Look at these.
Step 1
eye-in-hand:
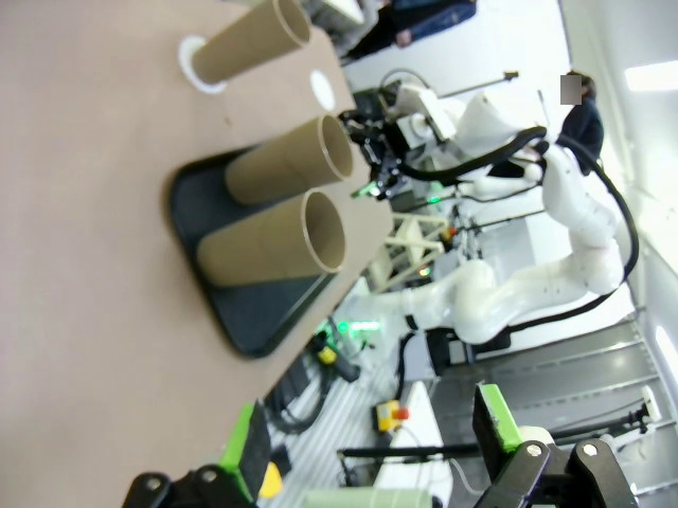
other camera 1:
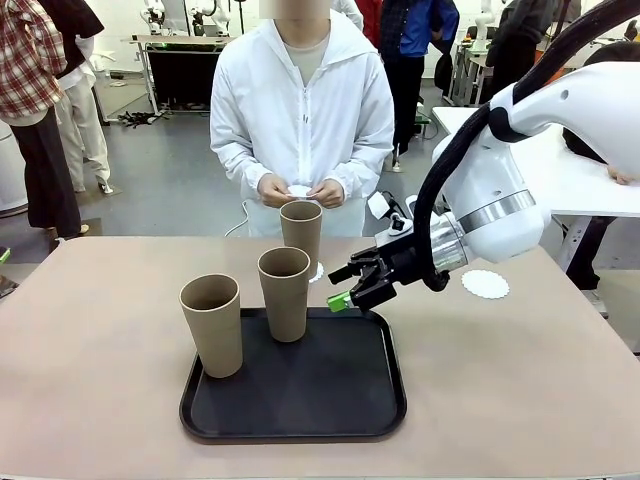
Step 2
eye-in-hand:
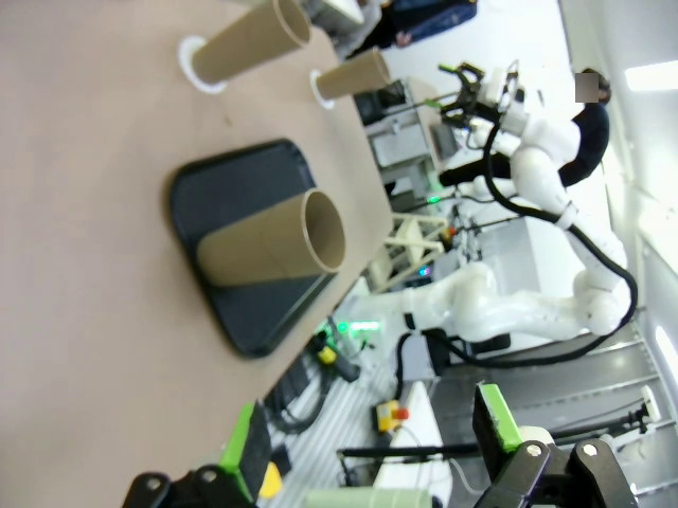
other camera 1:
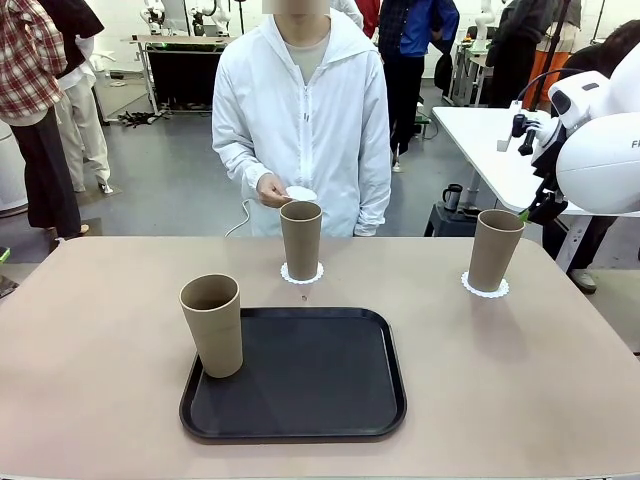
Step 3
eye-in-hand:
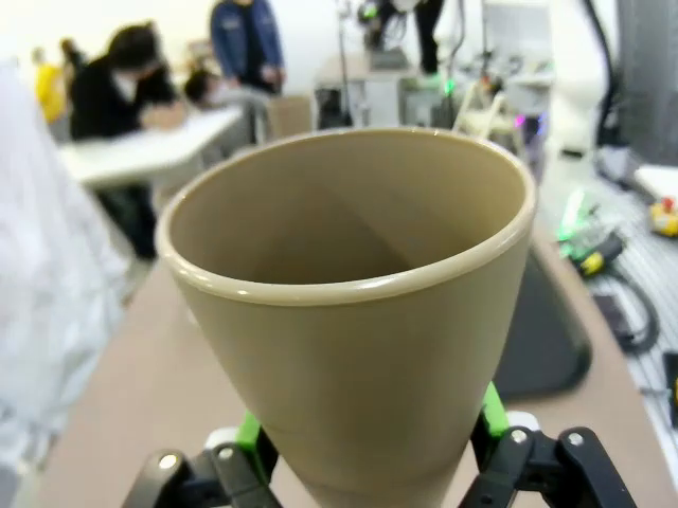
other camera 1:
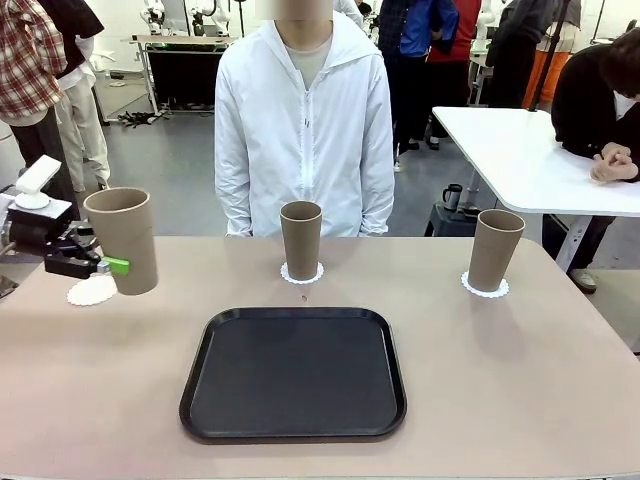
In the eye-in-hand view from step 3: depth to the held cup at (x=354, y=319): 6 cm
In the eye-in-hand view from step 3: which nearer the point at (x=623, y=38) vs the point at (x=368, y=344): the point at (x=368, y=344)
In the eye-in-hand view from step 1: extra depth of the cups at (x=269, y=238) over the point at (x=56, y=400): 12 cm
